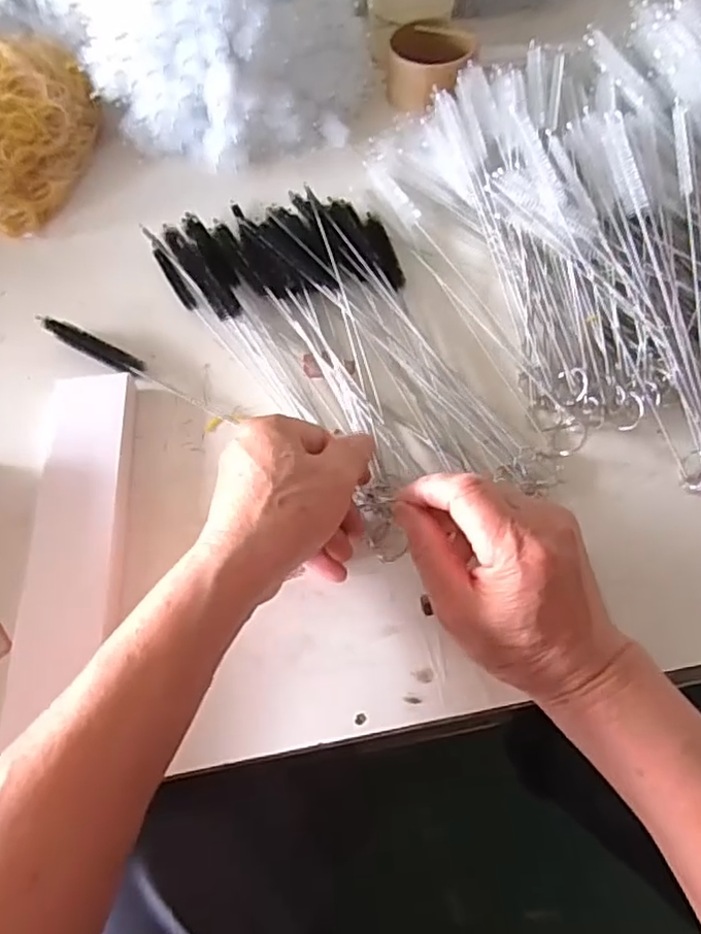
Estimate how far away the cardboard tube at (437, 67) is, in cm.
60.4
